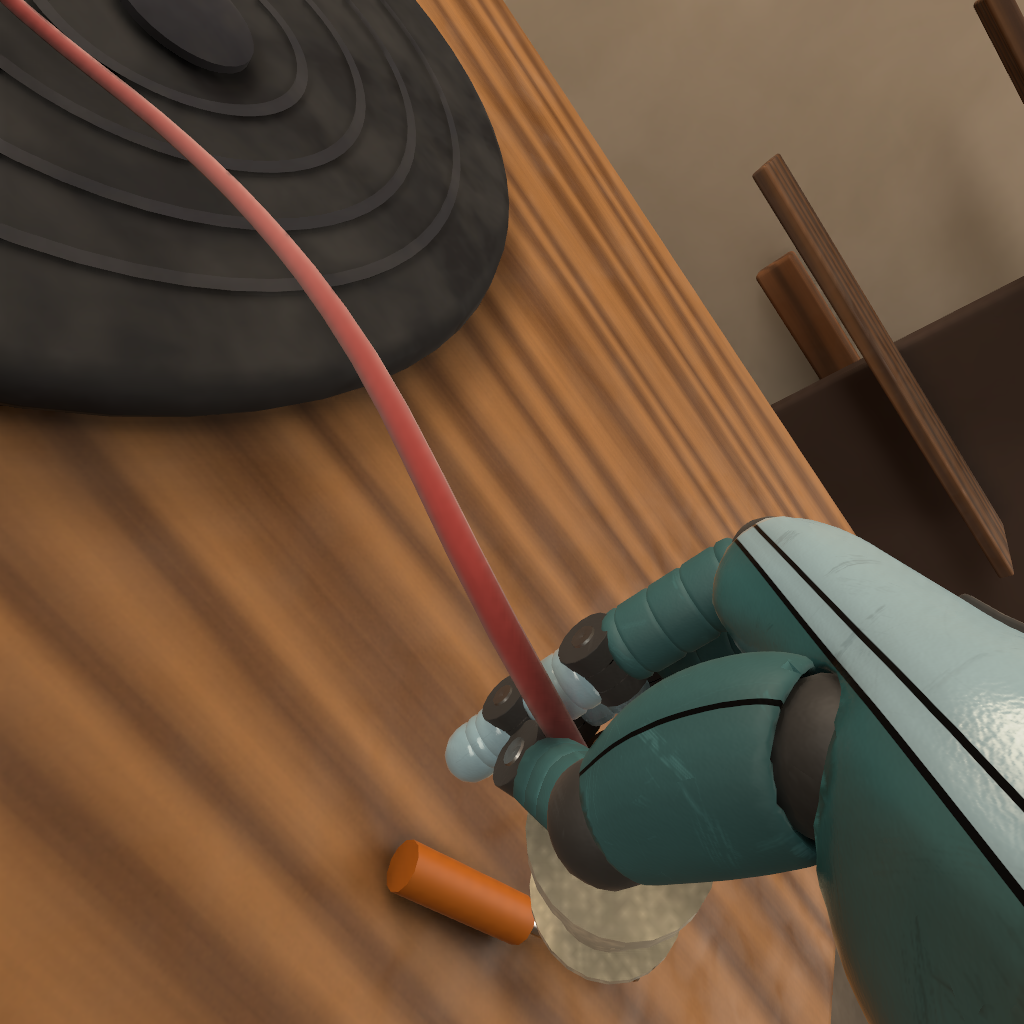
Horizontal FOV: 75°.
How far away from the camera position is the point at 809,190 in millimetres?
1465

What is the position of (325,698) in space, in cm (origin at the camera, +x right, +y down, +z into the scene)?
(-7.1, 7.1, 25.4)

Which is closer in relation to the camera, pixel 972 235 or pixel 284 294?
pixel 284 294

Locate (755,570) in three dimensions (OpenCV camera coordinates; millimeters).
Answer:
(37, 9, 101)

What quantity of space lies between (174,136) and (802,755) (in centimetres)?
24.0

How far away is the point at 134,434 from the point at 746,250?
1.617 metres

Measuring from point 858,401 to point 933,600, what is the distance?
1.509m

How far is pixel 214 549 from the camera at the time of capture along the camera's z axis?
246 millimetres

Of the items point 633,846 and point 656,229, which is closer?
point 633,846

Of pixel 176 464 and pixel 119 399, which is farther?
pixel 176 464

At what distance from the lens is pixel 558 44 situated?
152.5cm

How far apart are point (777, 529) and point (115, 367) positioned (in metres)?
0.212

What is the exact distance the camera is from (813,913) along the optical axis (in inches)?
16.70

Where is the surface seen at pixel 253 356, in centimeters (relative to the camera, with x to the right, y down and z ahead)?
(-10.0, -6.0, 25.8)

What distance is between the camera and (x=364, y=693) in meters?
0.266

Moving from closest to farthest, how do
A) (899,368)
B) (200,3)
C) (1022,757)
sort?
1. (1022,757)
2. (200,3)
3. (899,368)

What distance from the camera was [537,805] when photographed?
0.110 m

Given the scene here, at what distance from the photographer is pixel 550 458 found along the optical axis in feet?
1.356

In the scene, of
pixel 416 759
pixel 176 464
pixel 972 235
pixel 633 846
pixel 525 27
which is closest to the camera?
pixel 633 846

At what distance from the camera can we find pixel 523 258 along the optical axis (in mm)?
483

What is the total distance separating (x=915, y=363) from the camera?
4.340ft

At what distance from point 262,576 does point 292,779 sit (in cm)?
7.4

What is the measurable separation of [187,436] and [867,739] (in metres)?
0.253
